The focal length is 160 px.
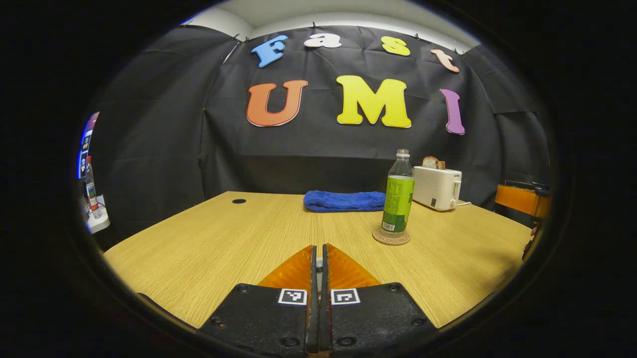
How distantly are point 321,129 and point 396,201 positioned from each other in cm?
49.7

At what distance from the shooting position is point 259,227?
1.133 ft

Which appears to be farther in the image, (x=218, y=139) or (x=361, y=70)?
(x=218, y=139)

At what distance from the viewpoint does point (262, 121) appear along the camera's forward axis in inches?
26.70

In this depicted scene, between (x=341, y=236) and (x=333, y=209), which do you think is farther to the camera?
(x=333, y=209)

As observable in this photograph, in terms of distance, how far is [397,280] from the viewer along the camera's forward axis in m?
0.17

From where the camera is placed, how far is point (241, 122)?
0.68 m

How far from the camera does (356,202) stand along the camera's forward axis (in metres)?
0.51

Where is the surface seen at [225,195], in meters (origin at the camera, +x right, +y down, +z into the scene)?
(-0.418, 0.073, 0.616)

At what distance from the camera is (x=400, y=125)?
0.60 meters

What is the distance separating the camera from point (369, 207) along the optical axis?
1.602 ft

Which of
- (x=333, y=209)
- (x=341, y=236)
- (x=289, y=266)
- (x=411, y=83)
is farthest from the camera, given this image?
(x=411, y=83)

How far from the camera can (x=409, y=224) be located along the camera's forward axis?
354 millimetres

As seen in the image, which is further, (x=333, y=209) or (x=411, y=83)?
(x=411, y=83)

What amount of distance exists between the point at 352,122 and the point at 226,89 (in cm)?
74.0

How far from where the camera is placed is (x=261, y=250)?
249 millimetres

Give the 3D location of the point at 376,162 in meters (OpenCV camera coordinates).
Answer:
(0.248, -0.089, 0.634)

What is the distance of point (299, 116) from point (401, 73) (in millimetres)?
619

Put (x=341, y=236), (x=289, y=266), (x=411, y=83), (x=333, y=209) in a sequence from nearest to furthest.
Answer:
(x=289, y=266) → (x=341, y=236) → (x=333, y=209) → (x=411, y=83)

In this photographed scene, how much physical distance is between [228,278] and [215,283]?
2.4cm

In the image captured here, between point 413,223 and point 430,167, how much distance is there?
0.29m

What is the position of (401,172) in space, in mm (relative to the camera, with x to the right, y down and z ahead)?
(163, -19, 281)

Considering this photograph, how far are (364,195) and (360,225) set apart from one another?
206mm
